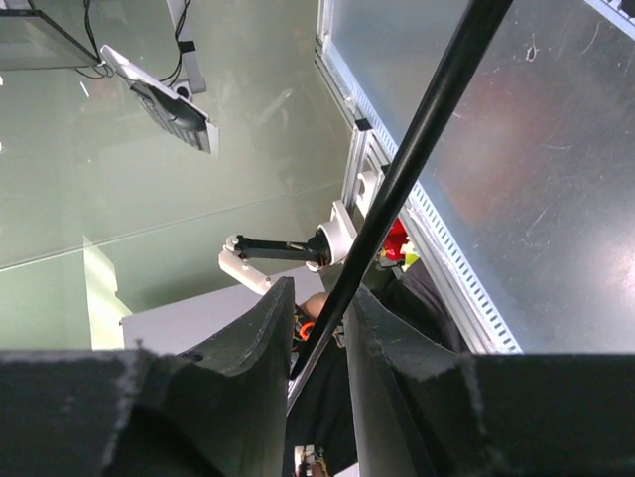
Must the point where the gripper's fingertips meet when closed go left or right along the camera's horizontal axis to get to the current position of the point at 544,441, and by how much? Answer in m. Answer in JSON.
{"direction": "right", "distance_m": 0.019}

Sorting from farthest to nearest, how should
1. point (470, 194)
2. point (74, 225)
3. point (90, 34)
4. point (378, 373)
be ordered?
1. point (74, 225)
2. point (90, 34)
3. point (470, 194)
4. point (378, 373)

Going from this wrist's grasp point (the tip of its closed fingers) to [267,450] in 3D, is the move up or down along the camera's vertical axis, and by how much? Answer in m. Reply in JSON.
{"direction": "down", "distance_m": 0.029}

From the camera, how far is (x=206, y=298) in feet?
5.872

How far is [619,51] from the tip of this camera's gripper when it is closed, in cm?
31.8

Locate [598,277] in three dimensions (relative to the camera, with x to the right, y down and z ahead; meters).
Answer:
(0.266, 0.035, 0.368)

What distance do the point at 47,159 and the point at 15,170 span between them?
0.270 ft

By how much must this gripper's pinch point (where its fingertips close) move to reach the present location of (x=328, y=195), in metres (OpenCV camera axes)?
(0.030, -0.206, 1.466)

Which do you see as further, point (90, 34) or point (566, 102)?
point (90, 34)

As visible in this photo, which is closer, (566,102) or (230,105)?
(566,102)

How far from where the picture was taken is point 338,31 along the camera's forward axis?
78.6 centimetres

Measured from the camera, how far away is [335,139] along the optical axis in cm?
133.3

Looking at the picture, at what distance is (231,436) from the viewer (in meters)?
0.060

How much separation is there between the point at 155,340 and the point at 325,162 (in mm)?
1100

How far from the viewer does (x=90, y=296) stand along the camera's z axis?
1614 millimetres

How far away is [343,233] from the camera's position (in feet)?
2.959

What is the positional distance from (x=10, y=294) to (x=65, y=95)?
0.941 m

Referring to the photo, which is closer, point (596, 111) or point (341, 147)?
point (596, 111)

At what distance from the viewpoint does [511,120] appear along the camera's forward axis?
1.364 ft

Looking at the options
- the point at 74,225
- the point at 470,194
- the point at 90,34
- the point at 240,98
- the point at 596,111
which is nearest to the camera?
the point at 596,111

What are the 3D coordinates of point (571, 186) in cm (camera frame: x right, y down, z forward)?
(23.9, -5.2, 36.9)

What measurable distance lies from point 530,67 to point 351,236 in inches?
21.69

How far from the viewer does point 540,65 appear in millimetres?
363

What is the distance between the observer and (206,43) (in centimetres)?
87.7

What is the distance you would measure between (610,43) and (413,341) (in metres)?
0.346

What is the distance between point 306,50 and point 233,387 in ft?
3.468

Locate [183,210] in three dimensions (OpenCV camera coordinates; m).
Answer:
(-0.496, -0.110, 1.384)
